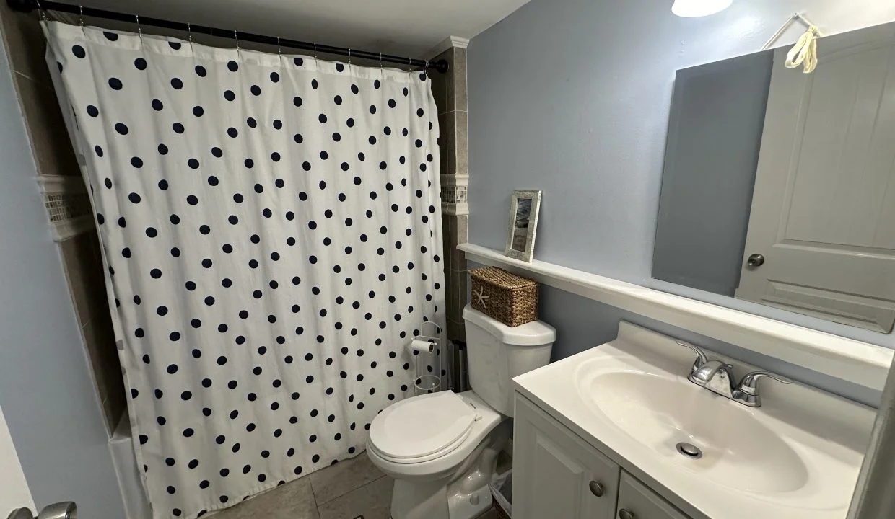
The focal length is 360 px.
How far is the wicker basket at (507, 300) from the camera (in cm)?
146.6
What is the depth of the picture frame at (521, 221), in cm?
156.5
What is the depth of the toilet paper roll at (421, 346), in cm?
186.1
